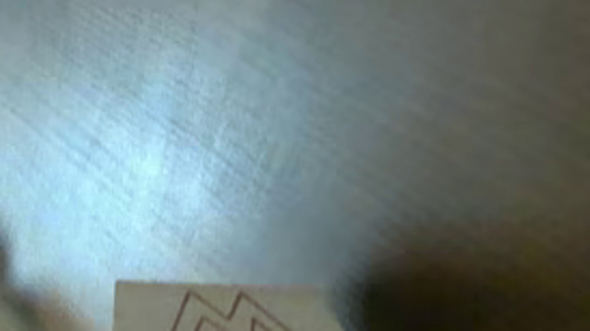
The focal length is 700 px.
(1) From this vantage point, how far off is the spot at (x=541, y=50) in millimetres? Answer in a sentence.
Solution: In camera coordinates, the spot at (x=541, y=50) has a depth of 87 mm.
(2) What is the distance between the camera and the spot at (x=169, y=78) in millimetres? Answer in a sentence.
Solution: The spot at (x=169, y=78) lies at roughly 131 mm from the camera.
(3) what is distance of the spot at (x=492, y=274) to the camera
Answer in millimetres. Answer in a sentence.
Solution: Measured from the camera, the spot at (x=492, y=274) is 94 mm away.
(4) Report the depth value at the spot at (x=169, y=220). Answer in millimetres. Answer in a sentence.
Solution: The range from the camera to the spot at (x=169, y=220) is 137 mm.
(5) what is distance between the spot at (x=100, y=306) and the spot at (x=492, y=274)
Answer in millimetres. Answer in a sentence.
Solution: The direct distance between the spot at (x=100, y=306) and the spot at (x=492, y=274) works out to 97 mm.
(6) What distance is the spot at (x=100, y=306) from the camera at in millimetres? Answer in a sentence.
Solution: The z-distance from the camera to the spot at (x=100, y=306) is 158 mm.
